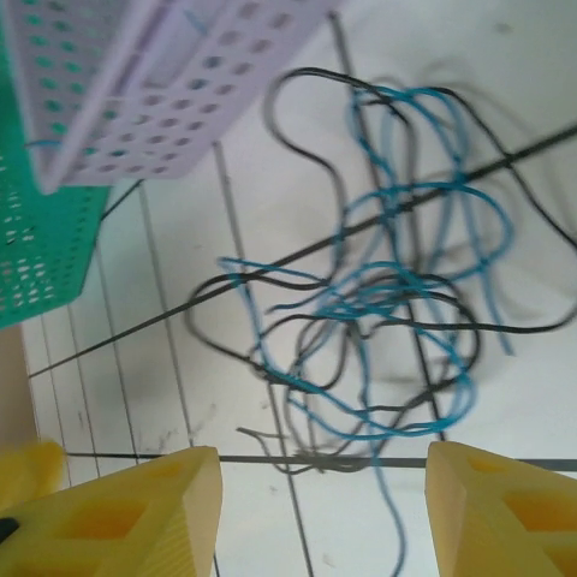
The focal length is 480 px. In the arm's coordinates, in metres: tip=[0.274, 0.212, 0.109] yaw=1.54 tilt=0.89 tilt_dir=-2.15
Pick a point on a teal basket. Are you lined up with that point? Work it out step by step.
Teal basket: pixel (9, 247)
Spot straight below the gripper: (528, 383)
Offset right in the picture ~ -0.330 m
Offset up in the picture ~ 0.060 m
Picture right, in the arm's axes = (cos(yaw), sin(yaw)) = (cos(1.54), sin(1.54)) = (0.031, 1.000)
Picture up, in the arm's axes = (-sin(yaw), cos(yaw)) = (-1.000, 0.031)
Move = offset right * picture right + offset up * picture up = -0.330 * (0.031, 1.000) + 0.060 * (-1.000, 0.031) = (-0.070, -0.328) m
Target = tip + move = (0.274, 0.212) + (-0.070, -0.328) = (0.204, -0.116) m
Distance to move = sqrt((-0.070)**2 + (-0.328)**2) = 0.335 m
Lined up (within 0.02 m)? 0.335 >= 0.02, so no
